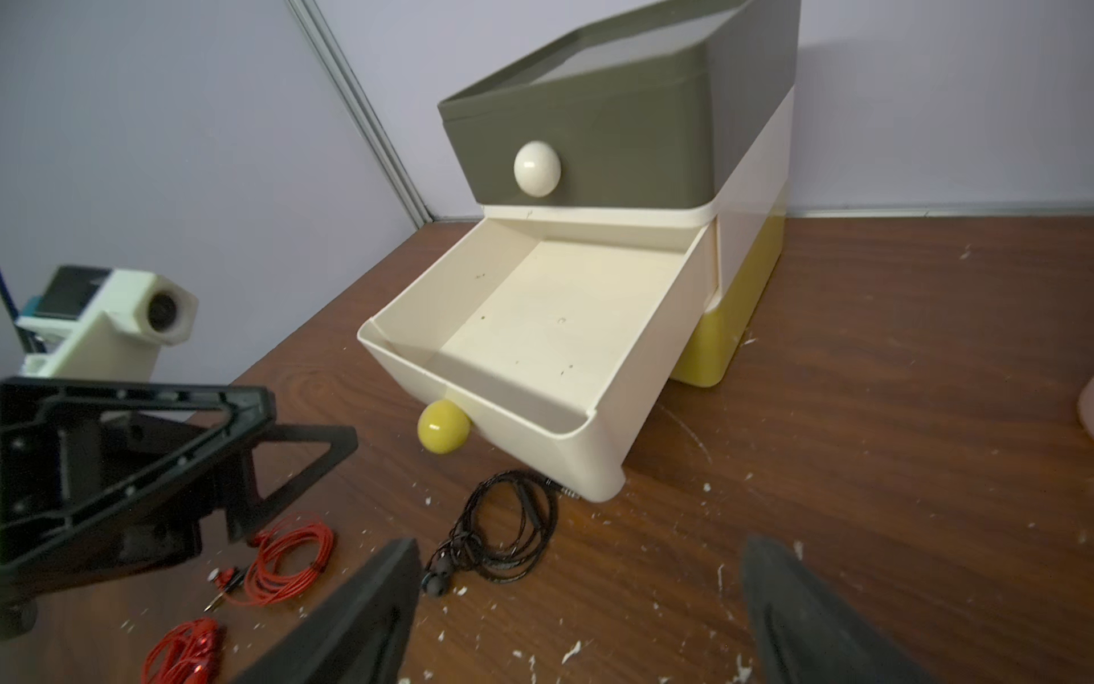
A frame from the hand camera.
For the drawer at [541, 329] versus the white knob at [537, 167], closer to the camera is the white knob.
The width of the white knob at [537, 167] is 2.8 centimetres.
